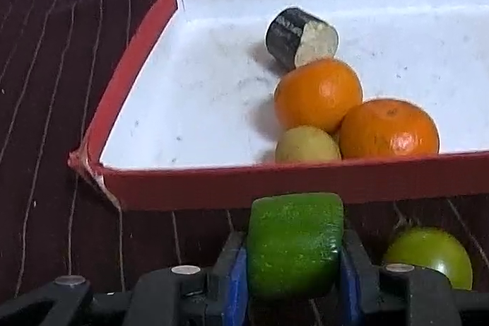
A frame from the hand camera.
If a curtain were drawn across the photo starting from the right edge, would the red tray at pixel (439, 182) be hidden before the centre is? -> Yes.
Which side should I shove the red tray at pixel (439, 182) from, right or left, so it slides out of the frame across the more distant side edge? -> Right.
